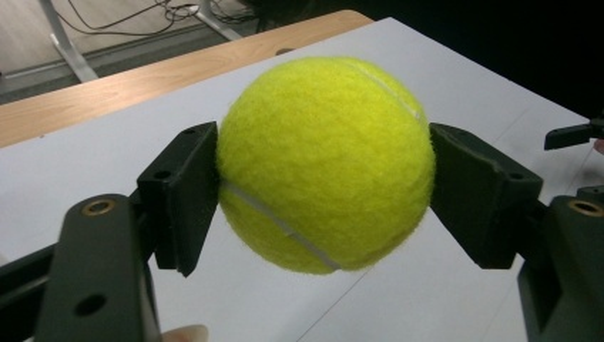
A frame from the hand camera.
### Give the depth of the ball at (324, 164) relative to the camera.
3.1 inches

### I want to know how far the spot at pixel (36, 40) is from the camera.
60.8 inches

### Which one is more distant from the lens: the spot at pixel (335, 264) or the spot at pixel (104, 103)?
the spot at pixel (104, 103)

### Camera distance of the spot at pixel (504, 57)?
34.2 inches

